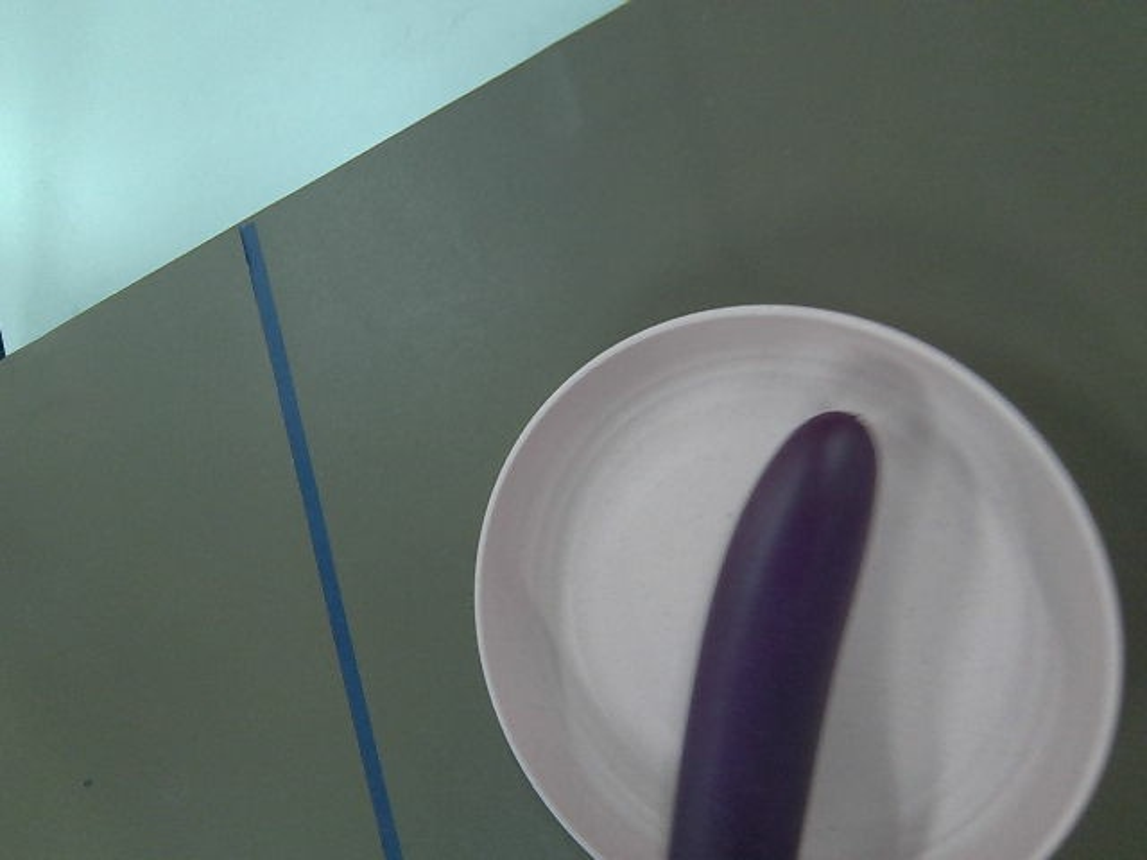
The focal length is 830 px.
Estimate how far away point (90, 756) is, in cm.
45.7
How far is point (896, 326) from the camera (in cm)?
24.7
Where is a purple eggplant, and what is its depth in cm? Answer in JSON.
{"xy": [785, 583], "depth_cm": 23.0}
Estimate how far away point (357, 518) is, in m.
0.353
